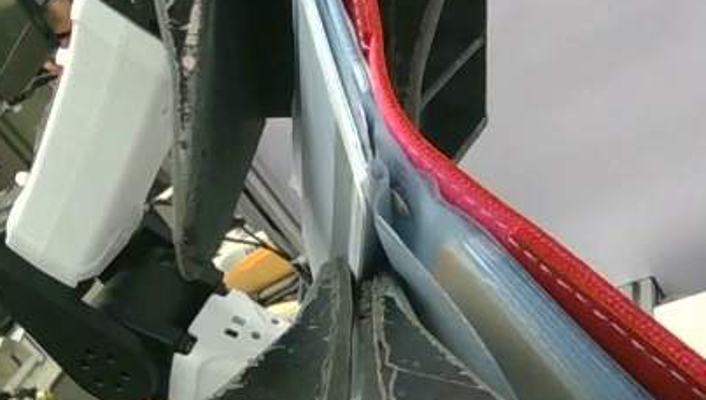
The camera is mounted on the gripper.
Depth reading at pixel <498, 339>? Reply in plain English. Depth: 10.8 centimetres.
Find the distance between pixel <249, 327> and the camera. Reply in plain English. Maybe 45.1 centimetres.
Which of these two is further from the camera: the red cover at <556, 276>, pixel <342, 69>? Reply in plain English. Pixel <342, 69> is the farther one.
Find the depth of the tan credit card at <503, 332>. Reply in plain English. 10.7 centimetres, roughly.
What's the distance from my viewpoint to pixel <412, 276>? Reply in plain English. Approximately 12.2 centimetres.
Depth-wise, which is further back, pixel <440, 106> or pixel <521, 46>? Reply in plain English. It's pixel <521, 46>.
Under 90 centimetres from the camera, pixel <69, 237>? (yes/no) yes
